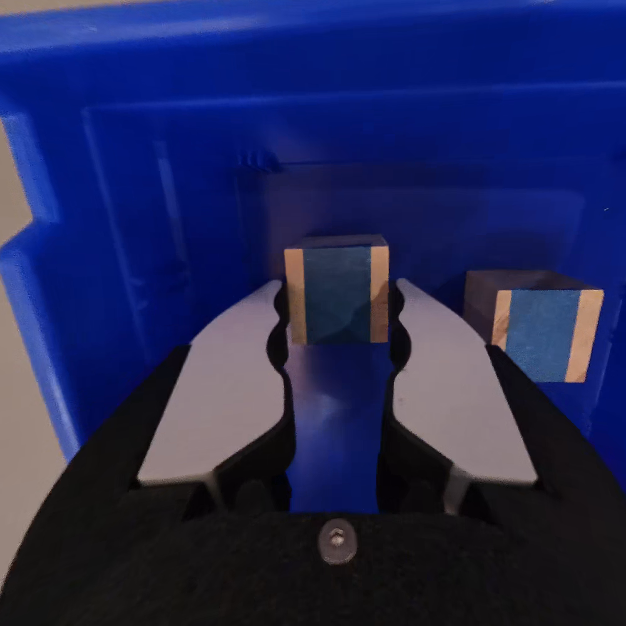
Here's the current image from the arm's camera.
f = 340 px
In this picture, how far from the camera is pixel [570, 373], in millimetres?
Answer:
Roughly 125 mm from the viewpoint.
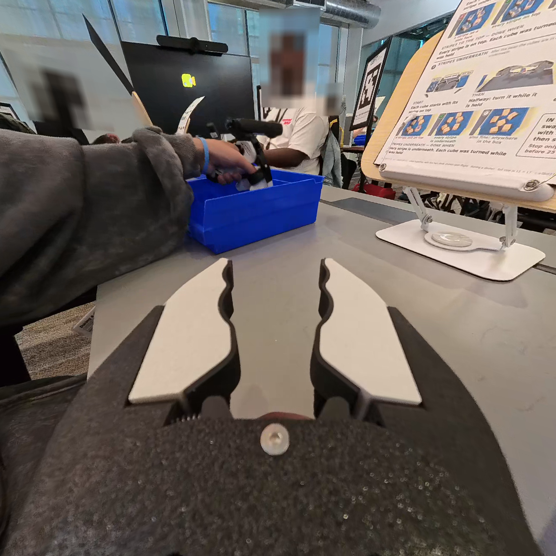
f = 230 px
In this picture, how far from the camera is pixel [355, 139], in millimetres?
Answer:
Roughly 2873 mm from the viewpoint.
